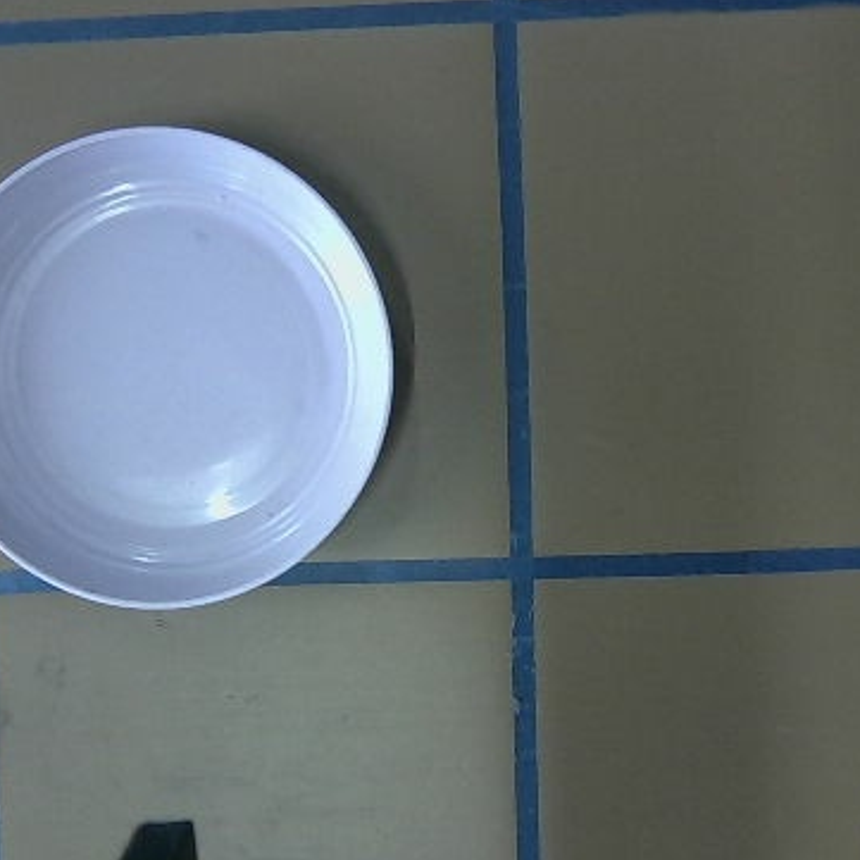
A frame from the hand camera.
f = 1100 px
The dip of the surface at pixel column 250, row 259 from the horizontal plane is 3 deg.
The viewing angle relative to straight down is 4 deg.
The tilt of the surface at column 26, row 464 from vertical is 65 deg.
